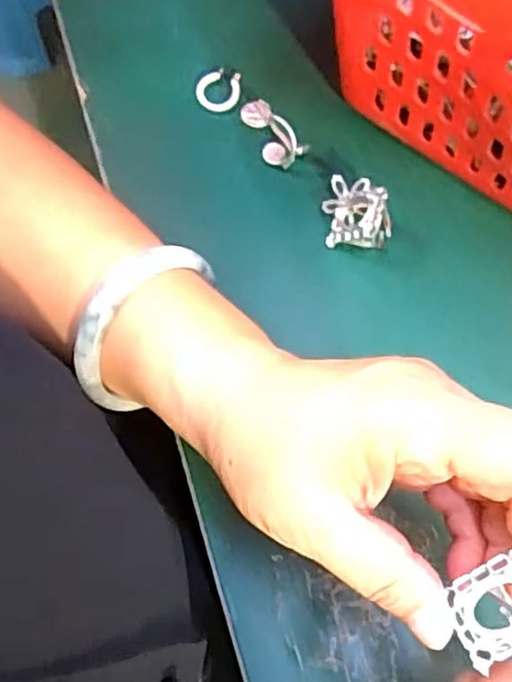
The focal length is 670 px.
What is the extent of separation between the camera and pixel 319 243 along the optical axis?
1.116ft

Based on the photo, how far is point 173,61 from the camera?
1.268 ft

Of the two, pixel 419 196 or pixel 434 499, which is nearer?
pixel 434 499

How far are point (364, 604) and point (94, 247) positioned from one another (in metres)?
0.181

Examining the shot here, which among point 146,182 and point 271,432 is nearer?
point 271,432

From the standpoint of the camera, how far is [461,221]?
339mm

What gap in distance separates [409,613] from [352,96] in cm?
25.7

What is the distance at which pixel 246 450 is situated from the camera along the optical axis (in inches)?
8.10

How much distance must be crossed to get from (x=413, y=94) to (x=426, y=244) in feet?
0.225

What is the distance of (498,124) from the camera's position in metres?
0.284

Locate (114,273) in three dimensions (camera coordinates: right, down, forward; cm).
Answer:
(-5.0, -2.3, 24.6)

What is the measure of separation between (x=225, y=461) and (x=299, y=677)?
4.73 inches

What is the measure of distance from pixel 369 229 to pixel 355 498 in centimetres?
15.9

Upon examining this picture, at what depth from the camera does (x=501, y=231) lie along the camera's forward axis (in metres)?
0.333

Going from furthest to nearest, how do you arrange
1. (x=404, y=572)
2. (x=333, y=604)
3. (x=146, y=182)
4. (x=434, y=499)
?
(x=146, y=182) → (x=333, y=604) → (x=434, y=499) → (x=404, y=572)

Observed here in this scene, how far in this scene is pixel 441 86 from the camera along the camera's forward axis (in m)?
0.297

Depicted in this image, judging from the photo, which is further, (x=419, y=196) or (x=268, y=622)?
(x=419, y=196)

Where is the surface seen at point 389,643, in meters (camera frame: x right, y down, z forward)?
(0.056, 0.128, 0.267)

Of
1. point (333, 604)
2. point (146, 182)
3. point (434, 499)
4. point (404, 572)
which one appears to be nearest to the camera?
point (404, 572)

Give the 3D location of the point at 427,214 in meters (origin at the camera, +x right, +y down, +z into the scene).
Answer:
(0.087, -0.062, 0.343)

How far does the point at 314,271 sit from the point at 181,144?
98 mm

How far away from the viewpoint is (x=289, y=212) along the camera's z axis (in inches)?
13.76

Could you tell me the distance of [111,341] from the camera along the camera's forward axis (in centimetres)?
24.1
